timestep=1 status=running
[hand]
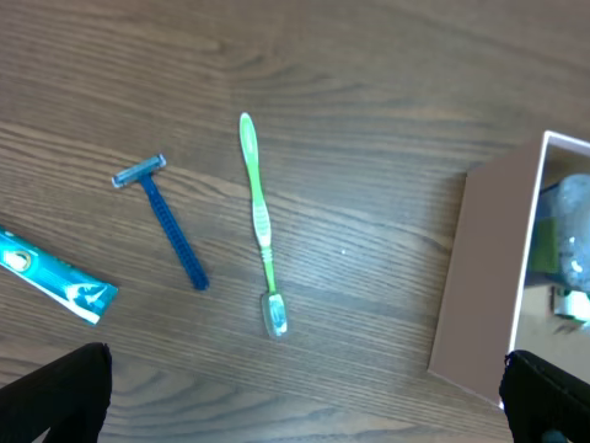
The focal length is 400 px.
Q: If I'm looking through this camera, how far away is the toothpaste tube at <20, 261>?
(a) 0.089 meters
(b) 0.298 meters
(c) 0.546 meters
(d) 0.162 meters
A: (b) 0.298 meters
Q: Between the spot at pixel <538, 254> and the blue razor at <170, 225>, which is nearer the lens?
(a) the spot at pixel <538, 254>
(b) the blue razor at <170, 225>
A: (a) the spot at pixel <538, 254>
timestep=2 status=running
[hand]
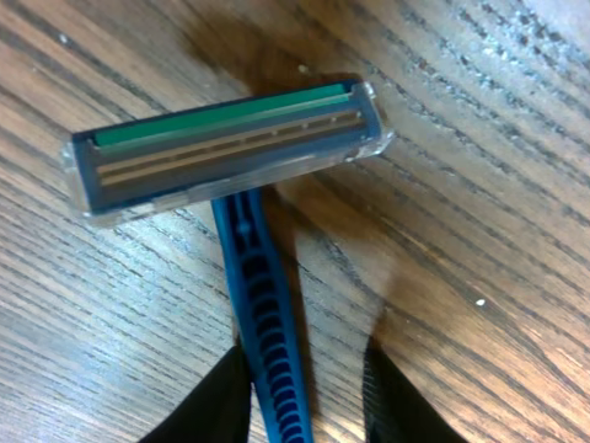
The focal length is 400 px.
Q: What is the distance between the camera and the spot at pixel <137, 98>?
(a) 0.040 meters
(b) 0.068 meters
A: (b) 0.068 meters
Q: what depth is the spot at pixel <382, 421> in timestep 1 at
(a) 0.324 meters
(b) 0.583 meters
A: (a) 0.324 meters
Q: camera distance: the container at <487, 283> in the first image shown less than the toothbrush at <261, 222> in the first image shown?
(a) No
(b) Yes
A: (b) Yes
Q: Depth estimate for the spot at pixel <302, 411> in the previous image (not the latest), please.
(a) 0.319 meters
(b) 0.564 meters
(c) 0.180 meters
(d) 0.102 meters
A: (a) 0.319 meters
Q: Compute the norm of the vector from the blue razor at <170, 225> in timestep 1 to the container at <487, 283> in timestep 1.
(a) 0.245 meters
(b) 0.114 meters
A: (a) 0.245 meters
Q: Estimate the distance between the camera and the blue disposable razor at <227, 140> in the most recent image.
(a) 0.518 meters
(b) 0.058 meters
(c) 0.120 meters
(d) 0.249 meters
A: (b) 0.058 meters
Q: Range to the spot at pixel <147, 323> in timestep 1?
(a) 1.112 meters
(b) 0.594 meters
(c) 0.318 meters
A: (c) 0.318 meters
